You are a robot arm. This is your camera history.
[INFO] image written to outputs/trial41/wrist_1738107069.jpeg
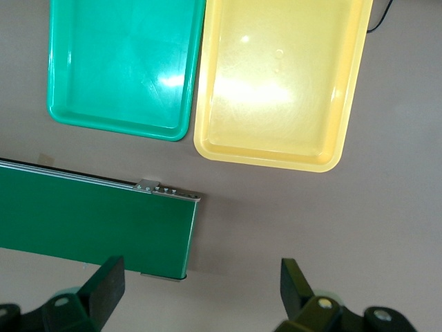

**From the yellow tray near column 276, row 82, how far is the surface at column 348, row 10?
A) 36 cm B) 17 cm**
B)

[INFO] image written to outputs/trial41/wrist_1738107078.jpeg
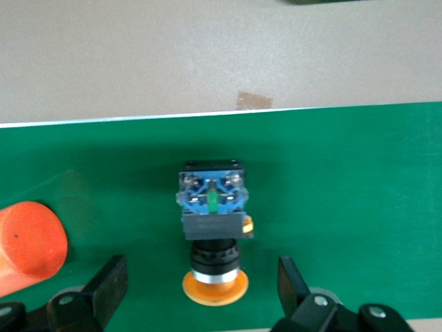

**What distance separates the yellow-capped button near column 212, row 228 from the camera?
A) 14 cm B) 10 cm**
A)

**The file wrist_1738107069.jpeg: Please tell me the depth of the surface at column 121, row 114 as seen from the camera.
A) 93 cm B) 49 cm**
B)

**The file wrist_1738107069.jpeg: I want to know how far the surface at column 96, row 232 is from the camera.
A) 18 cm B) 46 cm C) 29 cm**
B)

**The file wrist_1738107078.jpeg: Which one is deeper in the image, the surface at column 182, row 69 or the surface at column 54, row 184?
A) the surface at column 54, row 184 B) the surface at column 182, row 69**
B)

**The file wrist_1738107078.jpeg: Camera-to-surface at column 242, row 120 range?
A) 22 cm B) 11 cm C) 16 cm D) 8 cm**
C)

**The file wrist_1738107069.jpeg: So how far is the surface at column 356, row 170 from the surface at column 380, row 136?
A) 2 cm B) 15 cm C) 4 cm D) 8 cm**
D)

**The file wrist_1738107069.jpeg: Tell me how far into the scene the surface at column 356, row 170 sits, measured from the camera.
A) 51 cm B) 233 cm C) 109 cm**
A)

